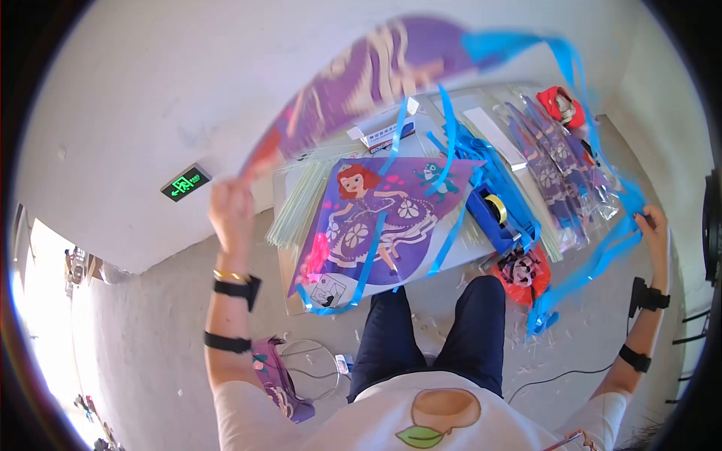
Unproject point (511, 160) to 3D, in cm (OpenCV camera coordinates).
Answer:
(55.2, -26.2, 74.2)

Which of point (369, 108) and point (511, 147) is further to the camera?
point (511, 147)

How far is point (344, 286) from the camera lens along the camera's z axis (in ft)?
2.307

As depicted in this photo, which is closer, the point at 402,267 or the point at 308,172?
the point at 402,267

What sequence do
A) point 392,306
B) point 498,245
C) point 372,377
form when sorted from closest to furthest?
point 372,377 < point 498,245 < point 392,306

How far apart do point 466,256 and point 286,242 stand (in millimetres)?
616

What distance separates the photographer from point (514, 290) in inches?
36.27

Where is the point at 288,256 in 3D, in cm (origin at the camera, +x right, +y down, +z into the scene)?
(-28.3, 10.2, 78.1)

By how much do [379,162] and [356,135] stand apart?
139 millimetres

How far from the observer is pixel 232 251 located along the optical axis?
343mm

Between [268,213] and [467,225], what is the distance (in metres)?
1.239

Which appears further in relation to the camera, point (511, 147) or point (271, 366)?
point (511, 147)

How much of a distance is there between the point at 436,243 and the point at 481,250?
14.8 cm

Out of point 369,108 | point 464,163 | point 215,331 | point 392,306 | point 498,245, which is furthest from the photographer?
point 464,163

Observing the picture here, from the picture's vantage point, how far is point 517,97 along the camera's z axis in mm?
821

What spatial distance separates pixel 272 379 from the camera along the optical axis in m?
0.637

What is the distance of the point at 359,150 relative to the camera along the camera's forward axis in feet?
2.958

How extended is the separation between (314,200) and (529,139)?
913mm

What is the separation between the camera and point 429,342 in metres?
0.981

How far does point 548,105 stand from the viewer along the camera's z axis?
2.344 feet

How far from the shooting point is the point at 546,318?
0.914 m

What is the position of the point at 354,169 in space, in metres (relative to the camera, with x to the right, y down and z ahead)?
(-0.053, -0.222, 0.866)

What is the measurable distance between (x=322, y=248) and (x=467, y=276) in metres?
0.760
